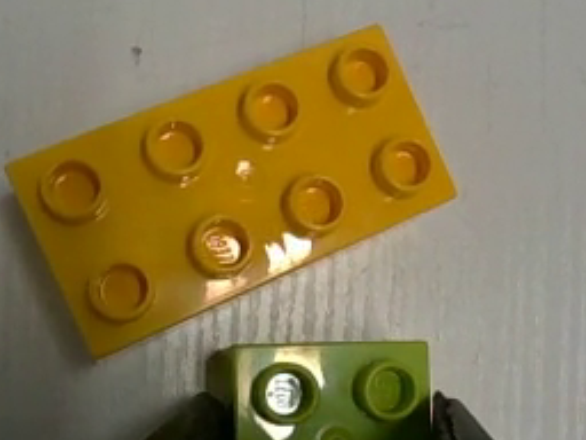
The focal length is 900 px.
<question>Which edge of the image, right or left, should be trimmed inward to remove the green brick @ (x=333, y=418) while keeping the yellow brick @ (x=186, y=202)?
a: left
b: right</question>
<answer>b: right</answer>
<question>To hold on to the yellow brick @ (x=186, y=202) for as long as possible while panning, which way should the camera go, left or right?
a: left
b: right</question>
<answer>a: left</answer>
